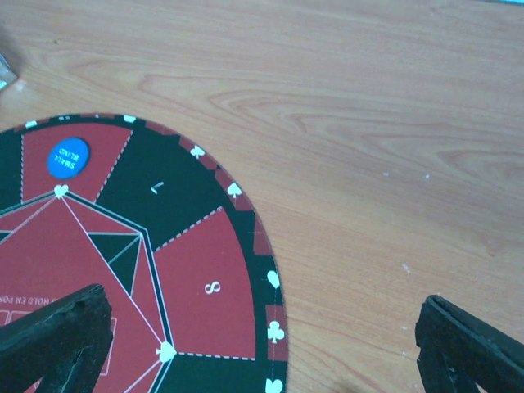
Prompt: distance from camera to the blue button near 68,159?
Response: 0.346 m

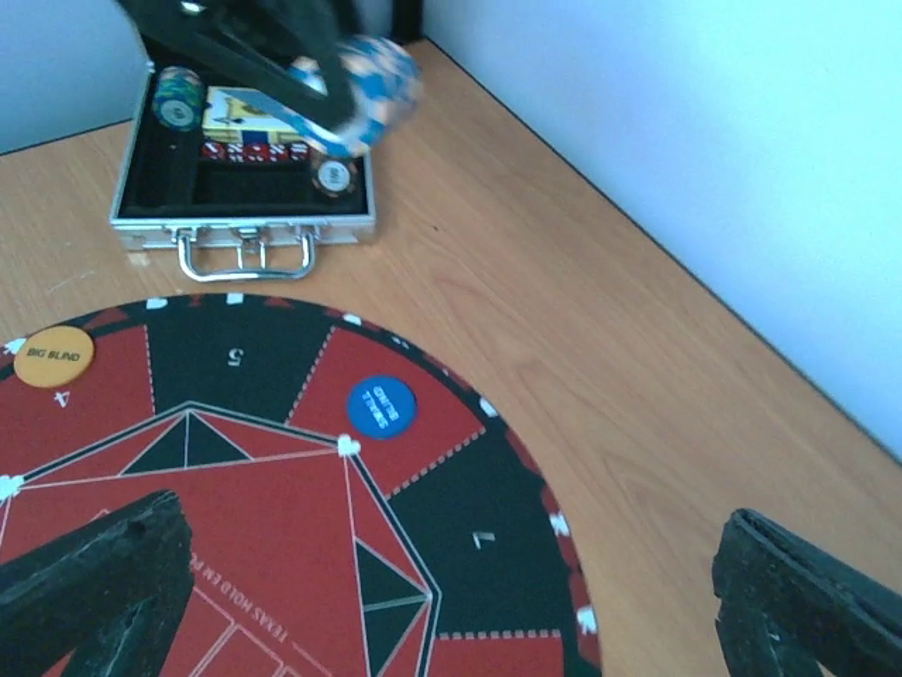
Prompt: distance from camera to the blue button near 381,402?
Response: 0.400 m

